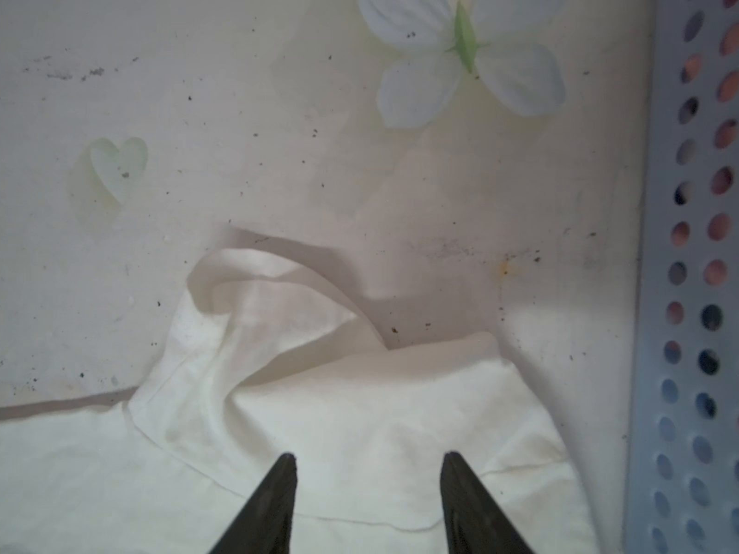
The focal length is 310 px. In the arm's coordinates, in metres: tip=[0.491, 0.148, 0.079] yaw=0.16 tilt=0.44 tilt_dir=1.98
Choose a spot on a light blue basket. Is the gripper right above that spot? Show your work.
Light blue basket: pixel (725, 287)
Going straight down, the gripper lands at: (379, 403)
Offset right in the image ≈ 0.118 m
Offset up in the image ≈ 0.052 m
Image right, in the arm's axes = (cos(yaw), sin(yaw)) = (cos(0.16), sin(0.16)) = (0.987, 0.159)
Image up, in the arm's axes = (-sin(yaw), cos(yaw)) = (-0.159, 0.987)
Move = offset right × image right + offset up × image up = 0.118 × (0.987, 0.159) + 0.052 × (-0.159, 0.987) = (0.108, 0.070) m
Goal = tip + move = (0.491, 0.148) + (0.108, 0.070) = (0.599, 0.218) m
Length of the move = √(0.108² + 0.070²) = 0.129 m
Lined up (within 0.02 m)? 0.129 ≥ 0.02, so no
